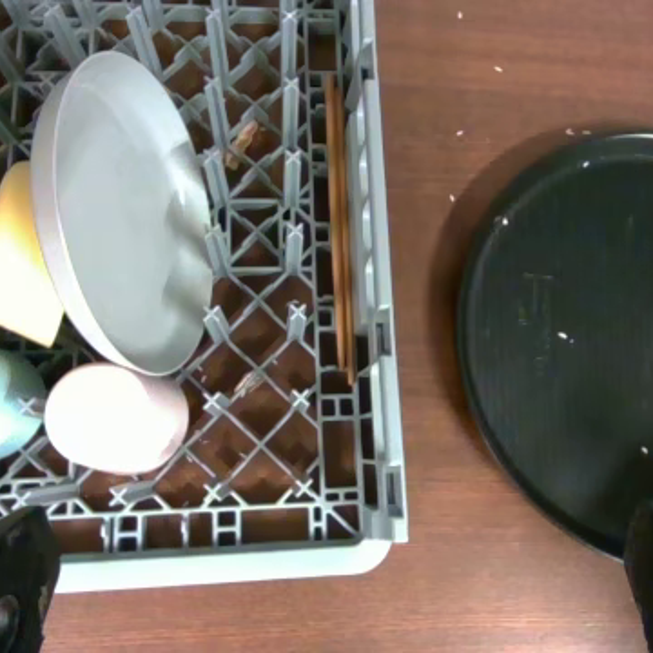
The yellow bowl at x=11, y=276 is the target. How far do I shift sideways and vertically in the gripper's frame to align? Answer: Left by 19 cm, then down by 5 cm
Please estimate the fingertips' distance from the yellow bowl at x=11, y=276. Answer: About 31 cm
